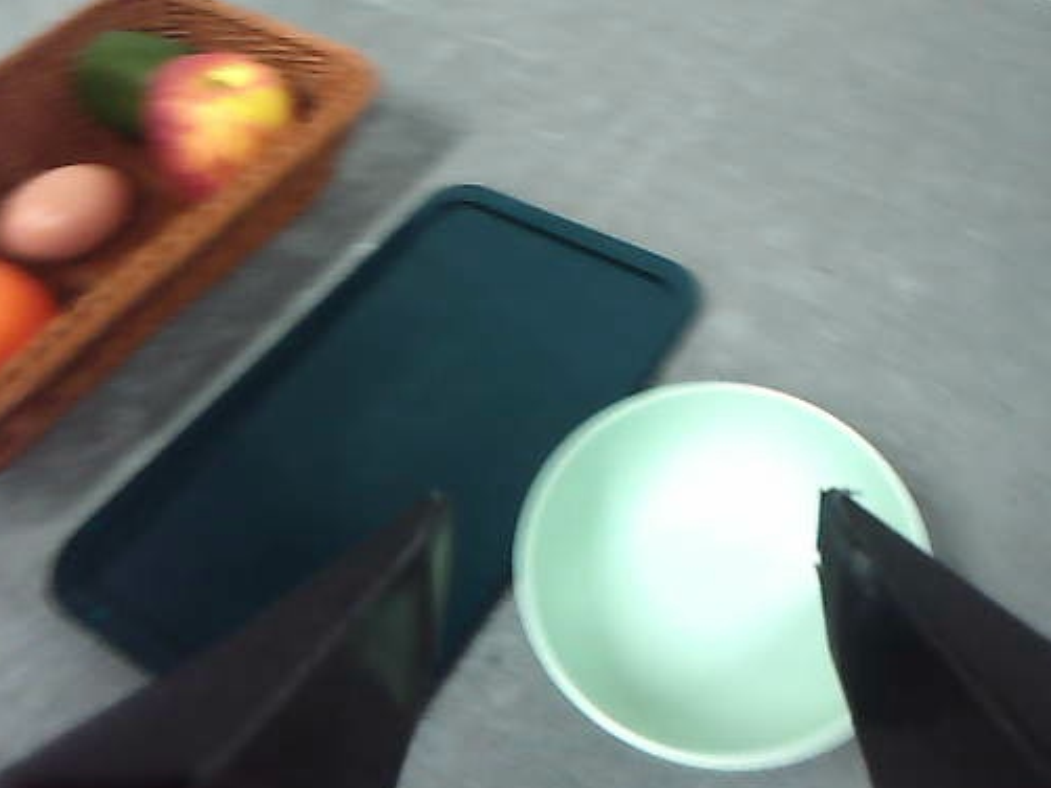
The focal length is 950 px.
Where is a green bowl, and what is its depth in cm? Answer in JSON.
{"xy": [663, 552], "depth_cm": 38.3}
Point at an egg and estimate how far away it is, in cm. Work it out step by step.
Pixel: (66, 210)
Endpoints: (51, 169), (73, 257)
Apparent size = sqrt((73 - 51)**2 + (257 - 169)**2) = 91 px
True size ~ 4.4 cm
Distance = focal length * true size / apparent size = 950 * 4.4 / 91 = 45.9 cm
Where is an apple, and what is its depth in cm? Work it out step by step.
Pixel: (217, 105)
Endpoints: (154, 156), (264, 65)
Apparent size = sqrt((264 - 154)**2 + (156 - 65)**2) = 143 px
True size ~ 6.9 cm
Distance = focal length * true size / apparent size = 950 * 6.9 / 143 = 45.8 cm
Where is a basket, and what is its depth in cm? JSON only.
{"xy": [19, 122], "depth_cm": 50.4}
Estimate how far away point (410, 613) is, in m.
0.103
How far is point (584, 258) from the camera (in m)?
0.480
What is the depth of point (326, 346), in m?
0.446
